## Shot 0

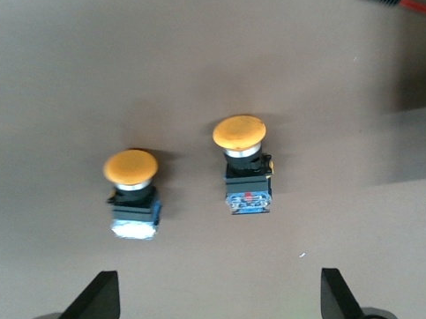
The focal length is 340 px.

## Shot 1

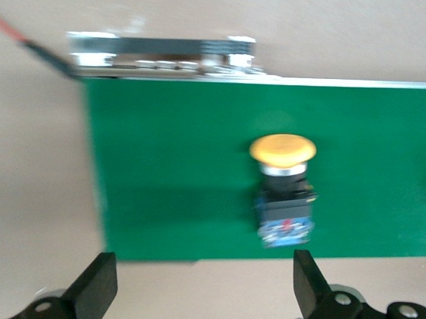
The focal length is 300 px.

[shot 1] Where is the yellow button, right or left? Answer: right
